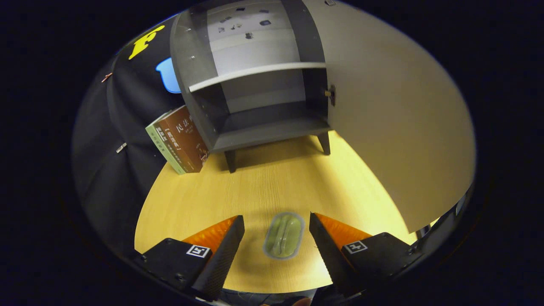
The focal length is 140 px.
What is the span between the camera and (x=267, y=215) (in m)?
0.24

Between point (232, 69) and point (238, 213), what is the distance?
43.2 cm

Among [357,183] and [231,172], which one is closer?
[357,183]

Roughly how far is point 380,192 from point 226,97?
503 millimetres

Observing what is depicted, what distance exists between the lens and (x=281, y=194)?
0.27m

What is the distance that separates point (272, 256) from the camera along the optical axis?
17.5 cm

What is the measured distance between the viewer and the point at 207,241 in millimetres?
77

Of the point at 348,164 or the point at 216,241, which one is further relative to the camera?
the point at 348,164

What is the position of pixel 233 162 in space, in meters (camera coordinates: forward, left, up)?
(0.347, 0.107, -0.010)

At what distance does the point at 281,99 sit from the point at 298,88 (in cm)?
6.9

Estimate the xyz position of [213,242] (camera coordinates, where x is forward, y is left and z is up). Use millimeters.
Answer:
(77, 45, -70)

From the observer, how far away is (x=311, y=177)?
0.961ft

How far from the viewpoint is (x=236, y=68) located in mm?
311

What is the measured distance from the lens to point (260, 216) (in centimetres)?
24.2

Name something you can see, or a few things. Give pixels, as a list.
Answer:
- green packet [284, 236]
- cabinet [259, 85]
- worktop [264, 182]

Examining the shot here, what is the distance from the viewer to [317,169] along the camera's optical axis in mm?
307

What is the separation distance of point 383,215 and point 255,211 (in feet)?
0.82
